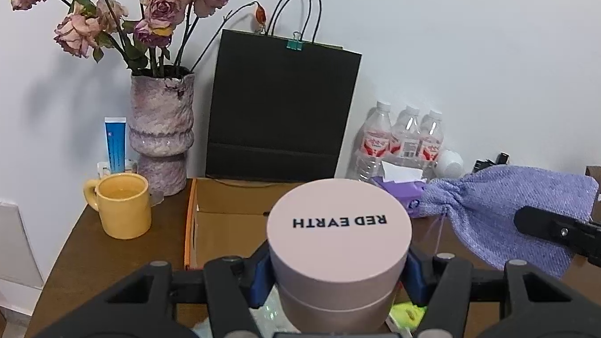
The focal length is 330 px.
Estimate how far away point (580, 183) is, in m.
0.191
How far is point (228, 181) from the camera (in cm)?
56.7
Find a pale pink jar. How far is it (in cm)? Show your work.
Location: (338, 254)
Edges: (270, 256), (406, 256)
Apparent size = 406 − 270 = 136 px
Real size ≈ 4.6 cm
Distance from the camera = focal length × real size / apparent size = 330 × 4.6 / 136 = 11.2 cm
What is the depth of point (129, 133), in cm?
55.1
